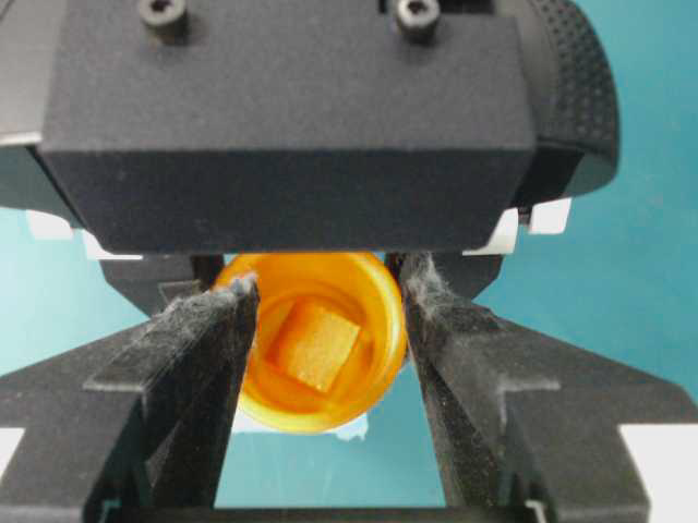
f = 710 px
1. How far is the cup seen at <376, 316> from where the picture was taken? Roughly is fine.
22 centimetres
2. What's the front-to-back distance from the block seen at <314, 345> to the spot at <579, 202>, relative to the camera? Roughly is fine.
13 centimetres
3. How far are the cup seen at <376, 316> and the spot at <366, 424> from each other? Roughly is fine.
10 centimetres
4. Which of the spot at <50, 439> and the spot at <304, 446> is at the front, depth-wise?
the spot at <50, 439>
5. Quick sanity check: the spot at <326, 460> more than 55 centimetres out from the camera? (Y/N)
N
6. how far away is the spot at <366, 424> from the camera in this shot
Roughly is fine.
31 centimetres
